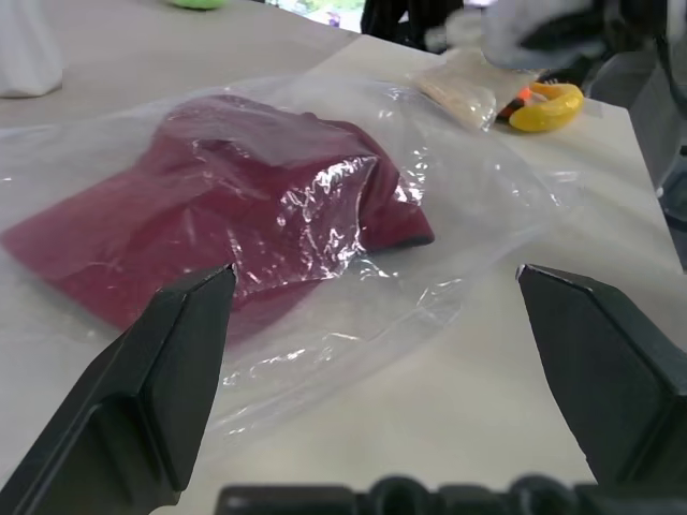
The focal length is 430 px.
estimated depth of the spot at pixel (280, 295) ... 21cm.
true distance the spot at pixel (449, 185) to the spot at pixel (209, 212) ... 19cm.
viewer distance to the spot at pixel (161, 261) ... 18cm.
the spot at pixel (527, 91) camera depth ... 46cm.
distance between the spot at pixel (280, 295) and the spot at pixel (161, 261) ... 6cm.
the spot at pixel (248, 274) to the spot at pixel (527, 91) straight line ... 40cm.
